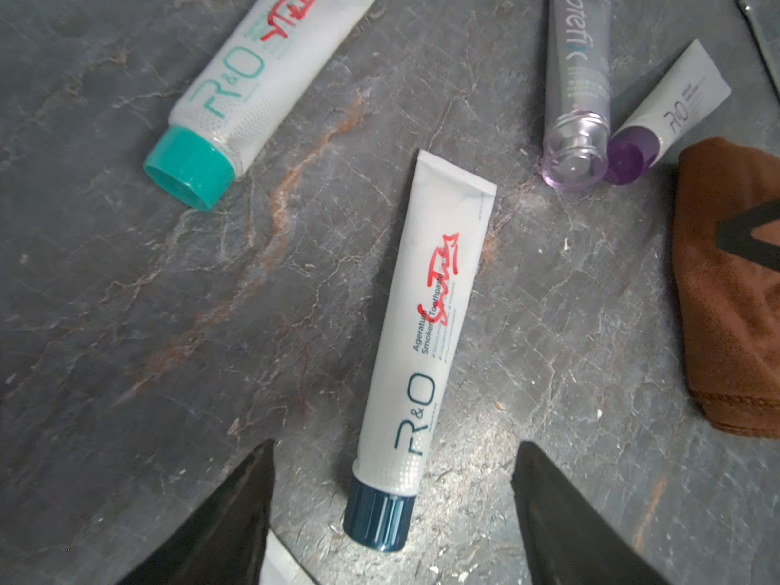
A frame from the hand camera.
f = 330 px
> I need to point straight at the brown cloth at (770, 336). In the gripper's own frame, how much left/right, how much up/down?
Right by 23.2 cm / down by 2.7 cm.
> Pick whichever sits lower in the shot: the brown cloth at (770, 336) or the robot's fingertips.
The robot's fingertips.
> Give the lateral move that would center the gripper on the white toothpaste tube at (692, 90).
Right by 22.6 cm.
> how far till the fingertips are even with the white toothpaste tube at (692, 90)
21.7 cm.
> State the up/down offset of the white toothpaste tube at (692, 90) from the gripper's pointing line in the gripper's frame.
Up by 10.0 cm.
